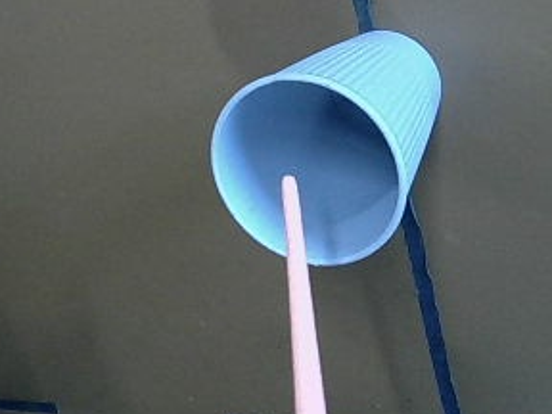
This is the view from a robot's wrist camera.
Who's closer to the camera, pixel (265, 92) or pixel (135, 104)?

Pixel (265, 92).

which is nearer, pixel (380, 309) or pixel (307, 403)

Pixel (307, 403).

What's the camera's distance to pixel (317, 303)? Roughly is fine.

About 51 centimetres.

